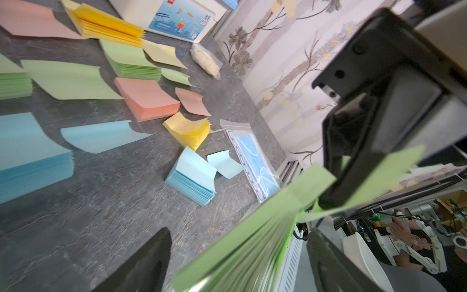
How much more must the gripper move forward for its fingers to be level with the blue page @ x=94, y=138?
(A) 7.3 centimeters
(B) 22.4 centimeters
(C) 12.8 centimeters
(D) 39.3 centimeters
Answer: (C) 12.8 centimeters
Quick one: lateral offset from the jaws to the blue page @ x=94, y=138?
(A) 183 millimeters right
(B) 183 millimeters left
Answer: (B) 183 millimeters left
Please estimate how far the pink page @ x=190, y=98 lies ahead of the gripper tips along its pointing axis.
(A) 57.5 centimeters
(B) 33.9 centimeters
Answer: (B) 33.9 centimeters
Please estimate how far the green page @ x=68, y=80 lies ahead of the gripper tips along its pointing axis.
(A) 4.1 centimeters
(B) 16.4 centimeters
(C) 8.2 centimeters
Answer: (B) 16.4 centimeters
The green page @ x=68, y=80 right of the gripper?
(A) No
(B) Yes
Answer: (A) No
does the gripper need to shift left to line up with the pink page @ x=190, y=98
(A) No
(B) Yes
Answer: (B) Yes
